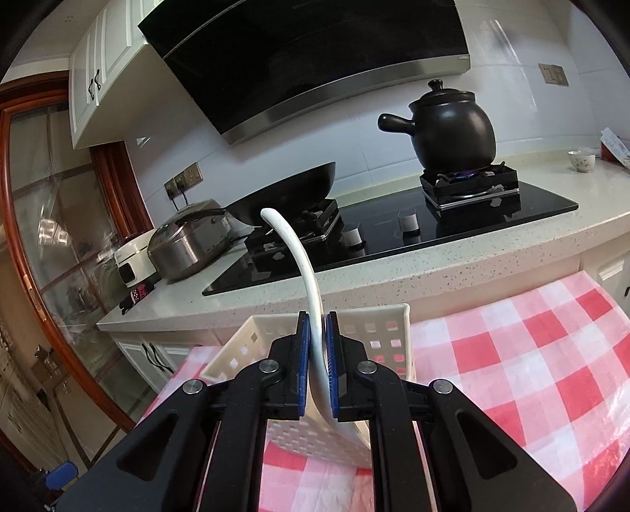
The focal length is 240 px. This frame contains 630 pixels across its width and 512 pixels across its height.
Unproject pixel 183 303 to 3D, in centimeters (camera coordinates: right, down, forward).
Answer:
(-32.0, 10.3, 51.7)

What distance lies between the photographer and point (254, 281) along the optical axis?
45.9 cm

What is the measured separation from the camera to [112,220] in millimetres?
1012

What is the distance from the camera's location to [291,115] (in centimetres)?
71.5

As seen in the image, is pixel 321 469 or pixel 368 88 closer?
pixel 321 469

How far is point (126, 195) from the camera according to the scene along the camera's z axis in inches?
41.19

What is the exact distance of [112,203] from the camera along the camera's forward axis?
38.67 inches

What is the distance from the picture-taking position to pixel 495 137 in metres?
0.622

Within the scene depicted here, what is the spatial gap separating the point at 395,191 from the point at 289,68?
20.64 inches

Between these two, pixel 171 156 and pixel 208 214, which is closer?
pixel 208 214

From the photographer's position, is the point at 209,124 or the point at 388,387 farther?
the point at 209,124

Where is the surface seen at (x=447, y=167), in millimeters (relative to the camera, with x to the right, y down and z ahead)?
(281, -199, 443)

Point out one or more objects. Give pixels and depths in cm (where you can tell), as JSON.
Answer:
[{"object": "spoon", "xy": [302, 272]}, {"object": "holder", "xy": [378, 327], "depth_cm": 17.2}]

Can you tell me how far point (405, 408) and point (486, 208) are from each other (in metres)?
0.462

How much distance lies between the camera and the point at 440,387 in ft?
0.213

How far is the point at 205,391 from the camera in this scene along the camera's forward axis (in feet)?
0.212

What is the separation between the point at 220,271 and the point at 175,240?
0.668 feet

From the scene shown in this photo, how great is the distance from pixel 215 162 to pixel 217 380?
0.983 m
